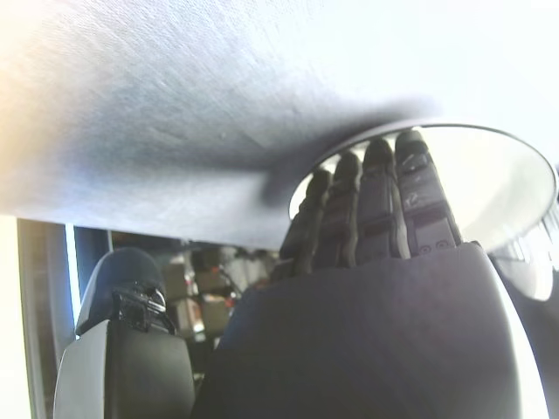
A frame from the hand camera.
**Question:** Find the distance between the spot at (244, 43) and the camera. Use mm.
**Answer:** 100 mm

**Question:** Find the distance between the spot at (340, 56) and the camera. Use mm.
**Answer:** 115 mm

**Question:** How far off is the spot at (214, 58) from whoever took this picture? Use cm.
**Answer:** 10.4 cm

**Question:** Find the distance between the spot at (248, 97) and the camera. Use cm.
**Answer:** 12.7 cm

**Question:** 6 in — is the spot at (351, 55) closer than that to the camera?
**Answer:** yes

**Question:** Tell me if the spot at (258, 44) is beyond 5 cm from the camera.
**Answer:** yes

